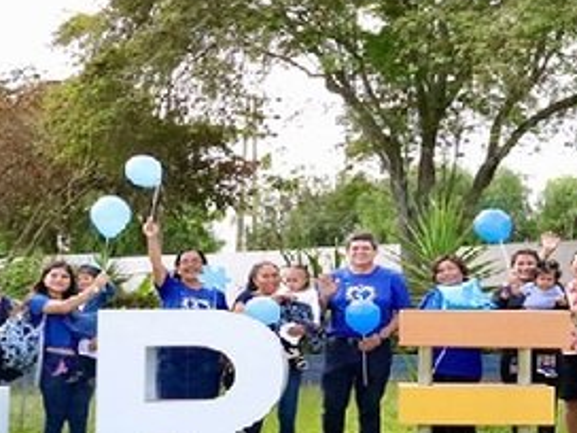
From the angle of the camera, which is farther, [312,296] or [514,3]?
[514,3]

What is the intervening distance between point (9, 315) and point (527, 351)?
3.03 meters

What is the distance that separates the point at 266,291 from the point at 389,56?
10579mm

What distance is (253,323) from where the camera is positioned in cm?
652

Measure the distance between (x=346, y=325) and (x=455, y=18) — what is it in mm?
8895

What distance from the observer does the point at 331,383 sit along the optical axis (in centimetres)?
738

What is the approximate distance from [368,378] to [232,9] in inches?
434

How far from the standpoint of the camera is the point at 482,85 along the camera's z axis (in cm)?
1659

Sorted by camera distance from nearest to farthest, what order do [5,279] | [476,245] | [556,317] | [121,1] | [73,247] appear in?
[556,317] < [5,279] < [476,245] < [121,1] < [73,247]

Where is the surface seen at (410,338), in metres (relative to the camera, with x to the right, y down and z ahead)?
(0.67, 0.67, 6.78)

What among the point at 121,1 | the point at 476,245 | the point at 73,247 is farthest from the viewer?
the point at 73,247

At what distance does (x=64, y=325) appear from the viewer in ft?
23.7

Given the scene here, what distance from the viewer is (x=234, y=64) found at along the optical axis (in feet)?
61.3

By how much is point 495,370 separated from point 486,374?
0.18 m

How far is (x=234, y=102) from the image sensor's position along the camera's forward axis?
1965 cm

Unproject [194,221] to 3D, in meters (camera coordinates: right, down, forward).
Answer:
(-2.43, 0.14, 32.22)

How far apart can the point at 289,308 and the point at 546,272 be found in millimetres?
1620

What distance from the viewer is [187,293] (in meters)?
7.37

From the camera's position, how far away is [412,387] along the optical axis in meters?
6.78

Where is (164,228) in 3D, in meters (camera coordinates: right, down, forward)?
(-3.22, 0.31, 32.51)

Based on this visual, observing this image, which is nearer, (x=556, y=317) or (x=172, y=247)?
(x=556, y=317)

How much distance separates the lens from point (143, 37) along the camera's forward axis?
1756 cm

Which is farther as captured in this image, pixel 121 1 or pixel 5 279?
pixel 121 1
